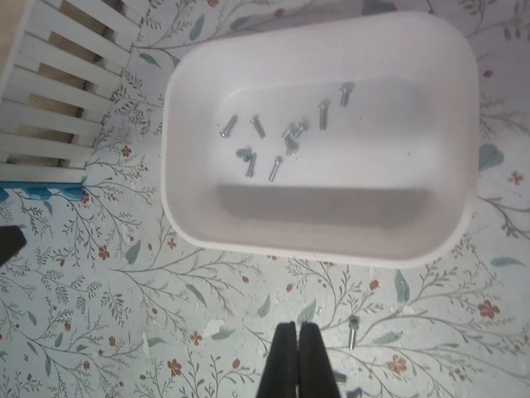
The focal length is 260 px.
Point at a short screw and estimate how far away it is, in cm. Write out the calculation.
Location: (325, 102)
Edges: (320, 129), (325, 98)
Size in pixels = √((325 − 320)² + (129 − 98)²) = 31 px
True size ≈ 2.9 cm
Depth = focal length × true size / size in pixels = 260 × 2.9 / 31 = 24.3 cm
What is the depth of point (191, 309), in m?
0.30
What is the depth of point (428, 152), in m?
0.23
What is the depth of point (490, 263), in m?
0.22
